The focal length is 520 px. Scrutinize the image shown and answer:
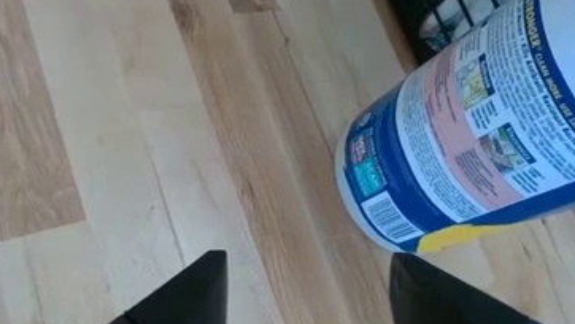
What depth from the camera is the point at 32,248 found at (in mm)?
241

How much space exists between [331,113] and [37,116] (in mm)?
189

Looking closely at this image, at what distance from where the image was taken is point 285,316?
0.291 metres

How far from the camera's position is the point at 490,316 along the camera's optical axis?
0.076 metres

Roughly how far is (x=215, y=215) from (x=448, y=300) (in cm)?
22.3

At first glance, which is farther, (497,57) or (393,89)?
(393,89)

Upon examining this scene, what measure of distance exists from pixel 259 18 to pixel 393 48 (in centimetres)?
11.8

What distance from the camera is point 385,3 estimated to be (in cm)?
43.3

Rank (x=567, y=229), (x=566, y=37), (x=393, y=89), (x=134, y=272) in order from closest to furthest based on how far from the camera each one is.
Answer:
(x=566, y=37) < (x=134, y=272) < (x=393, y=89) < (x=567, y=229)

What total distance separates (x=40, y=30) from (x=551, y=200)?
0.916 ft

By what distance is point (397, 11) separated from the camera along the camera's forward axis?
1.422 ft

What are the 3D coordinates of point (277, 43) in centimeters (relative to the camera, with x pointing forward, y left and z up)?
(36.2, 0.8, 8.2)

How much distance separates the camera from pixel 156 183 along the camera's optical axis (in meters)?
0.284

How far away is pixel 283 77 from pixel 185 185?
11.0cm

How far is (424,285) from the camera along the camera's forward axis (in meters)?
0.088

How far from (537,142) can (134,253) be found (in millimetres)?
198

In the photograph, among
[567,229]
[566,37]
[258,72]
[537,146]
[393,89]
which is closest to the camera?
[566,37]

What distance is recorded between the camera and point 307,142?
34.4 centimetres

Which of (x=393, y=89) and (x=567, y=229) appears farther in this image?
(x=567, y=229)

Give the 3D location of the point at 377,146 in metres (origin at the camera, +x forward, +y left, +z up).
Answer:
(0.302, -0.051, 0.008)

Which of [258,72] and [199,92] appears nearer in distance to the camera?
[199,92]

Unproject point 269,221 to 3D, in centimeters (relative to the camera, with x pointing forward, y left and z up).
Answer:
(30.8, 1.1, -3.6)

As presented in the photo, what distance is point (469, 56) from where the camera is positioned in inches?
9.79
